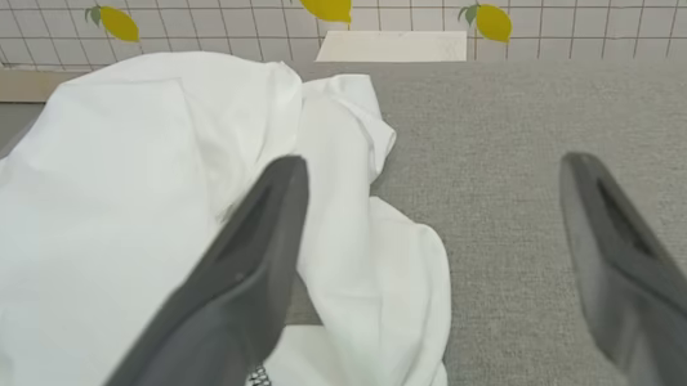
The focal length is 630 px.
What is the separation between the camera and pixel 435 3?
0.952m

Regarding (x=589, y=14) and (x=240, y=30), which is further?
(x=240, y=30)

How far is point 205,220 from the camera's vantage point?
0.875 ft

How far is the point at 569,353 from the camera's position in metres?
0.256

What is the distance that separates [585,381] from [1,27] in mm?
1146

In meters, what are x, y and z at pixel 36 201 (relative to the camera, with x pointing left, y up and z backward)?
(0.122, -0.002, -0.267)

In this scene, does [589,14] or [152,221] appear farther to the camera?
[589,14]

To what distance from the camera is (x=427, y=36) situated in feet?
3.197

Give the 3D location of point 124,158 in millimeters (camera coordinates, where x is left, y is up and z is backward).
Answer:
(93, 16, -282)

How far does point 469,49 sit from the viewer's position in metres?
0.996

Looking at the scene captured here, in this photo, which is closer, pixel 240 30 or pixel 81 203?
pixel 81 203

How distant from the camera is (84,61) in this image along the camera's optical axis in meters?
1.109

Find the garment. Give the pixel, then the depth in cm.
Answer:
(101, 283), 24.1 cm

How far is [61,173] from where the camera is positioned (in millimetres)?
276

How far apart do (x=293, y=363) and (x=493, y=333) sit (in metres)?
0.089

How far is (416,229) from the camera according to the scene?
0.942ft

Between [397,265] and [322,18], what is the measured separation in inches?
31.52

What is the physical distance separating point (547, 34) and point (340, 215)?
0.795 meters
